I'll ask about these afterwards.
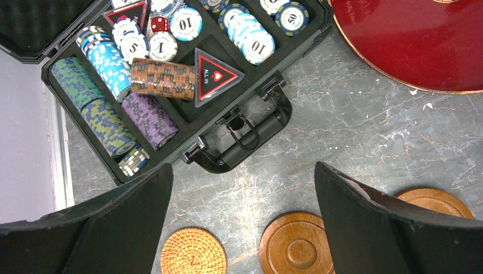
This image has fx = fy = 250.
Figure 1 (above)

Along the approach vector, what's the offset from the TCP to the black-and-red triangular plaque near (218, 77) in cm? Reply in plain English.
Only counting the approach direction, the black-and-red triangular plaque near (218, 77) is forward of the fingertip plane by 16.1 centimetres.
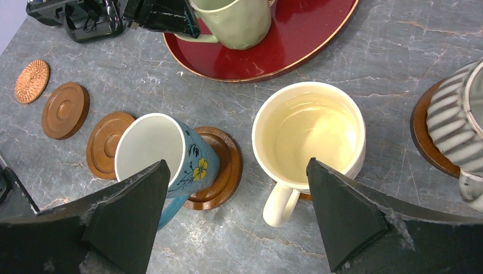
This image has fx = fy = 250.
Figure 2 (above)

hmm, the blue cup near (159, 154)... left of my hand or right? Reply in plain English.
To line up with the blue cup near (159, 154), the gripper must shift left.
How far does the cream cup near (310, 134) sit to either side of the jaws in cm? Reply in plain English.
The lateral offset of the cream cup near (310, 134) from the gripper fingertips is 8.0 centimetres to the right.
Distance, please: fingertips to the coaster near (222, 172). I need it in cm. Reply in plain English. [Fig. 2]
From the fingertips, the distance to the coaster near (222, 172) comes to 16.6 centimetres.
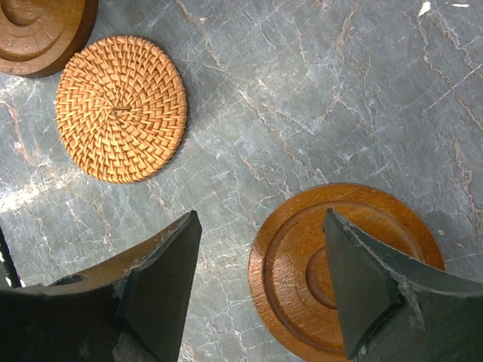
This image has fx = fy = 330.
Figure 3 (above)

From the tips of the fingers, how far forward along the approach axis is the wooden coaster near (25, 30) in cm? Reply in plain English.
Moving straight along its axis, the tool tip reaches the level of the wooden coaster near (25, 30) after 14.2 centimetres.
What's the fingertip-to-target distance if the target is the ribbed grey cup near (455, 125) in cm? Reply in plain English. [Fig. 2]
Distance from the fingertips to the ribbed grey cup near (455, 125): 17.3 centimetres.
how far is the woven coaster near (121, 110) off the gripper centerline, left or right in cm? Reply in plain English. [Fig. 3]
Seen from the wrist camera, the woven coaster near (121, 110) is offset from the fingertips by 9.2 centimetres to the left.
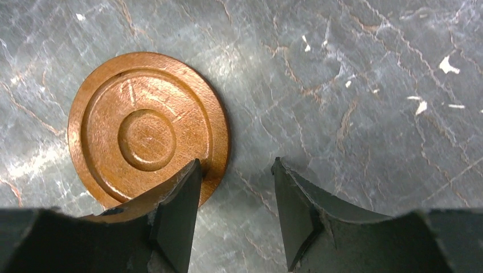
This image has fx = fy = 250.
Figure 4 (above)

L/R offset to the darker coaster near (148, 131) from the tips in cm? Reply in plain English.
I need to move sideways to line up with the darker coaster near (148, 131), and the move is 5.8 centimetres to the left.
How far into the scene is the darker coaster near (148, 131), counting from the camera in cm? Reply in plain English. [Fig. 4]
The camera is separated from the darker coaster near (148, 131) by 15.9 centimetres.
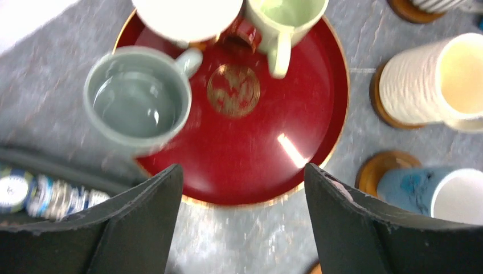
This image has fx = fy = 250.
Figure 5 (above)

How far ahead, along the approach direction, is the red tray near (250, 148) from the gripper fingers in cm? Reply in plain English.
Counting only the direction the gripper points, the red tray near (250, 148) is ahead of the jaw tips by 11.9 centimetres.
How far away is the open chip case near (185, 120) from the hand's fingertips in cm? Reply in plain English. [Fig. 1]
Straight-line range from the fingertips to the open chip case near (185, 120): 17.5 centimetres.
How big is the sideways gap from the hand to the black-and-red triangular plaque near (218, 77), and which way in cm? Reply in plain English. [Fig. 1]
Laterally, the black-and-red triangular plaque near (218, 77) lies away from the gripper tips by 2.9 centimetres to the left.
